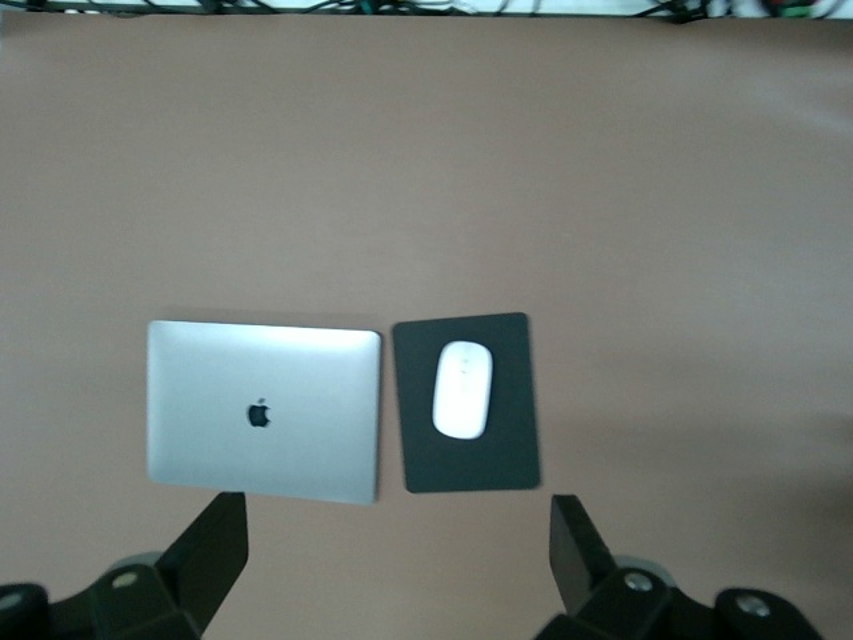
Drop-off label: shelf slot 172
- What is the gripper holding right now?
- The gripper isn't holding anything; its jaws are apart and empty.
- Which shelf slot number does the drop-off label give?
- The label gives shelf slot 172.
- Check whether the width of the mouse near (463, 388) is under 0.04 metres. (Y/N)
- N.
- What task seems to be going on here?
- It isn't certain, but the open gripper may be about to handle or arrange the computer items on the table.
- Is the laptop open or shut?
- The laptop is shut.
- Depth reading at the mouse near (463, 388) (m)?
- 0.590 metres.
